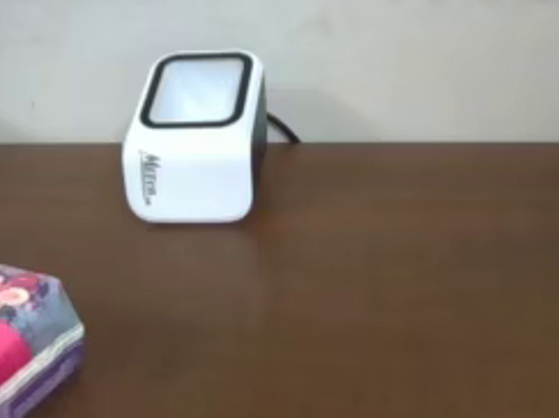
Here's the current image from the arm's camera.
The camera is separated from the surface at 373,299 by 427 mm.
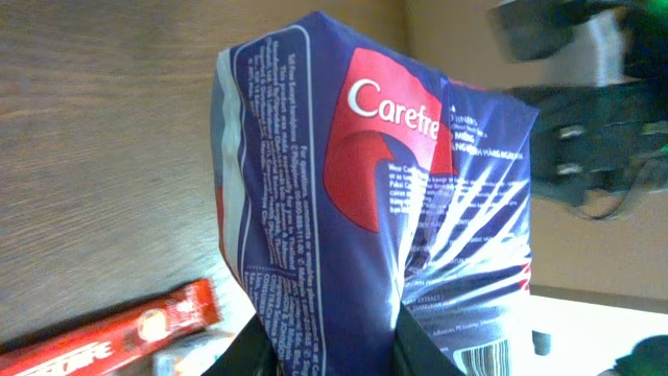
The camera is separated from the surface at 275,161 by 74 mm.
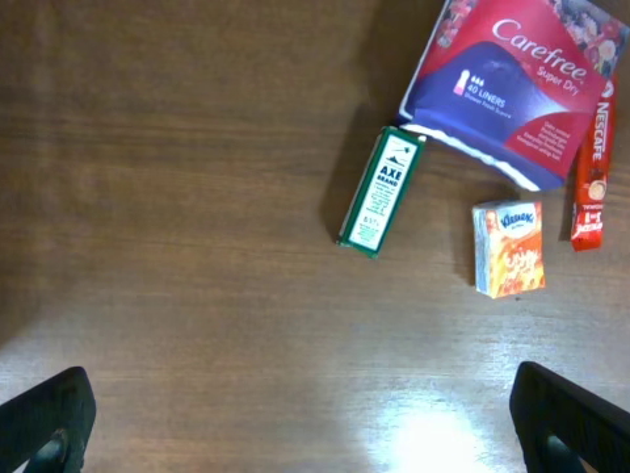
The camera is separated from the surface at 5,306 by 303 mm.
